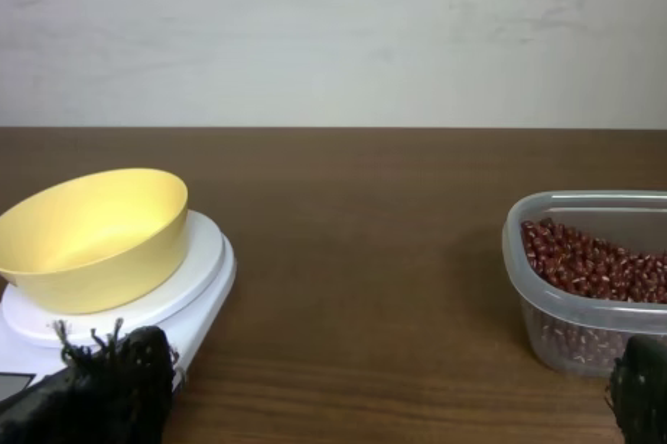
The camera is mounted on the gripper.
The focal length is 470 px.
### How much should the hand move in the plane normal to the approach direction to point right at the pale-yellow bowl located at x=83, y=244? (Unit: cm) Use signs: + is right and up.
(-23, -11)

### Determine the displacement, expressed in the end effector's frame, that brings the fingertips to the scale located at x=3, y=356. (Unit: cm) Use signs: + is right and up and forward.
(-24, -14, 14)

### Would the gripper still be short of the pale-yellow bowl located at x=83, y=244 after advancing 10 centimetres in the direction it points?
Yes

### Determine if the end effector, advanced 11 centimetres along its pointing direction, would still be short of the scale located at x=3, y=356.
Yes

